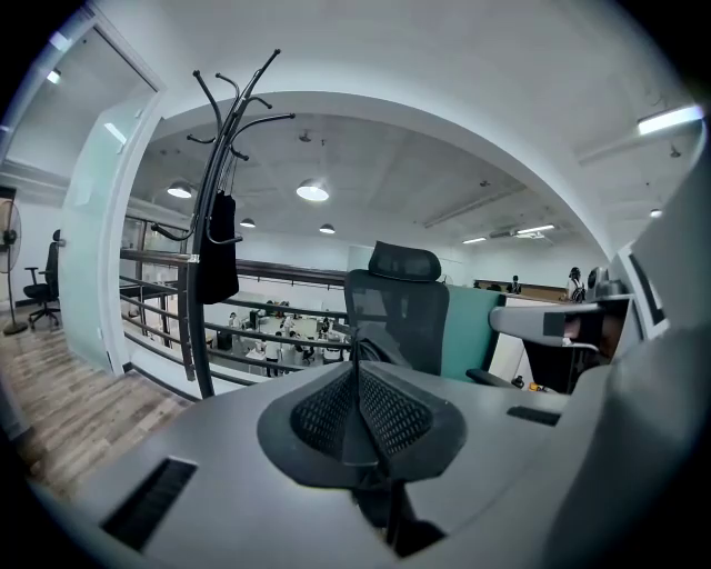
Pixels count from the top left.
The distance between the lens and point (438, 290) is 742 millimetres.
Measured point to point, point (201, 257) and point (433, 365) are 941 millimetres apart.
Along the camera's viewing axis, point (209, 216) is 367 millimetres out.
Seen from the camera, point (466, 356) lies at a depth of 869 millimetres.
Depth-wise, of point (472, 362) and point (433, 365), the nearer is point (433, 365).
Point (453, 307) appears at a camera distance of 814 millimetres.
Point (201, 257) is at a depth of 365 millimetres.
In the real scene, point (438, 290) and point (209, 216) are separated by 918 millimetres, point to point.
